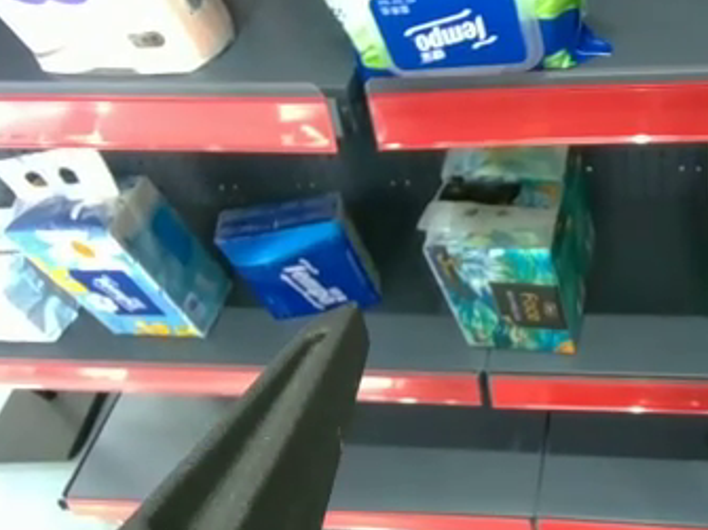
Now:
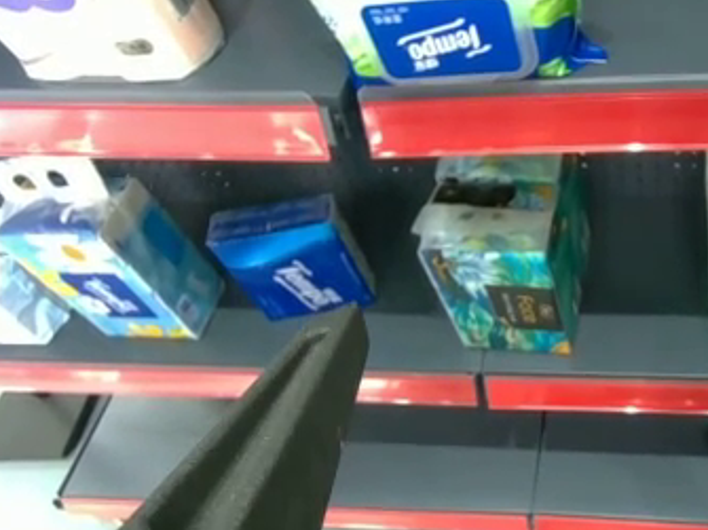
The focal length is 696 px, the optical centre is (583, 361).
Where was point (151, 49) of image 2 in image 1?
[162, 42]
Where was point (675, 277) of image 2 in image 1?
[679, 278]
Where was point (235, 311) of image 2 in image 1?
[242, 310]
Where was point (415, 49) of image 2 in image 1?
[421, 40]
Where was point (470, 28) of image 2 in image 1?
[476, 19]
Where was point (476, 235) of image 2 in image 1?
[481, 231]
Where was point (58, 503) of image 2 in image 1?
[62, 504]
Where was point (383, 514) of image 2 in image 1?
[386, 516]
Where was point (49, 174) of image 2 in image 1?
[61, 171]
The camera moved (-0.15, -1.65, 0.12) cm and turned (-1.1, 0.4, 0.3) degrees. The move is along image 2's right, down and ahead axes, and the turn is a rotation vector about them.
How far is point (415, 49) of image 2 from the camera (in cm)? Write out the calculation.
Match in image 1: (421, 40)
Lens distortion: small
Corrected for the turn = (421, 40) rotated by (1.1, -0.4, -0.3) degrees = (413, 24)
Parallax in y = 24 - 49 = -25 px
Pixels from centre = 24 - 361 = -337 px
Depth = (focal length * move down - pixels from centre * move ahead) / parallax = (696 * (-1.65) - (-337) * 0.12) / (-25) = (-1148.4 - (-40.44)) / (-25) = -1107.96 / (-25) = 44.3 cm
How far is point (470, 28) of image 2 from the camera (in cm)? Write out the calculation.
Match in image 1: (476, 19)
Lens distortion: small
Corrected for the turn = (476, 19) rotated by (1.1, -0.4, -0.3) degrees = (468, 2)
Parallax in y = 2 - 28 = -26 px
Pixels from centre = 2 - 361 = -359 px
Depth = (focal length * move down - pixels from centre * move ahead) / parallax = (696 * (-1.65) - (-359) * 0.12) / (-26) = (-1148.4 - (-43.08)) / (-26) = -1105.32 / (-26) = 42.5 cm
